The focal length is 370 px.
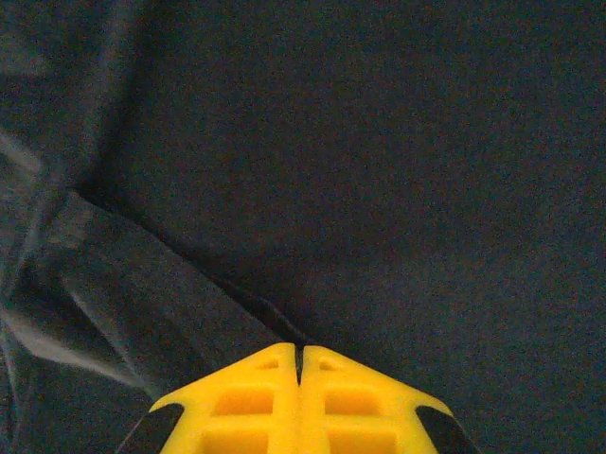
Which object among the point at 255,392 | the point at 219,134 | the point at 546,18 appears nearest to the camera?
the point at 255,392

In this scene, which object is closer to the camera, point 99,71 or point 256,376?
point 256,376

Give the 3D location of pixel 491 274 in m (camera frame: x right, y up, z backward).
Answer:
(0.069, -0.016, -0.130)

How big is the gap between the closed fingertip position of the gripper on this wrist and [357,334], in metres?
0.057

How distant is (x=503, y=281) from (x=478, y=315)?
0.015m

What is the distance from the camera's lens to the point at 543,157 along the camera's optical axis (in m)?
0.122

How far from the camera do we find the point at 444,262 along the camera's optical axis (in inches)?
5.28

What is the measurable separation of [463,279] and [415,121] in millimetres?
59

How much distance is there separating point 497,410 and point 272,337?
8.8 centimetres

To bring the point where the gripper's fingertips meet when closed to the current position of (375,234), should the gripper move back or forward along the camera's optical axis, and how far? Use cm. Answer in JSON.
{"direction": "forward", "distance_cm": 4.6}

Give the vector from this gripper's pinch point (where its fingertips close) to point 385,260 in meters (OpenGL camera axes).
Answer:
(0.032, 0.023, -0.046)

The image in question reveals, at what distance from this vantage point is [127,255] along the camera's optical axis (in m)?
0.164

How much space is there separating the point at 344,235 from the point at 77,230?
0.389ft

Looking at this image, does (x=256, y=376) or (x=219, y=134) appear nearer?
(x=256, y=376)

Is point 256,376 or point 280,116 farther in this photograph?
point 280,116

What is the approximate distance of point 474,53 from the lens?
123 millimetres

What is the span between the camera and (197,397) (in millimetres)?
65

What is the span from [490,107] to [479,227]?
41mm

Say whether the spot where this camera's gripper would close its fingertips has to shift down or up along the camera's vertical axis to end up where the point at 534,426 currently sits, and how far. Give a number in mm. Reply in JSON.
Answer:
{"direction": "down", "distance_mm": 36}

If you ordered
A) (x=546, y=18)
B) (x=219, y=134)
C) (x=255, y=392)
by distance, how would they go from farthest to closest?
(x=219, y=134) → (x=546, y=18) → (x=255, y=392)

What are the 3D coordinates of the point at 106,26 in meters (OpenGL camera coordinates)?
(-0.079, 0.085, -0.154)

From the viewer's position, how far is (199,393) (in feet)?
0.219

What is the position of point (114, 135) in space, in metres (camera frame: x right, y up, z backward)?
(-0.079, 0.041, -0.160)

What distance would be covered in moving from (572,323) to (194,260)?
14.3 cm

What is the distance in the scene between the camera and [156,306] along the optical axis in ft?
0.528

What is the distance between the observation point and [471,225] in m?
0.130

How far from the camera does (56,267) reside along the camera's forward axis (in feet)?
0.560
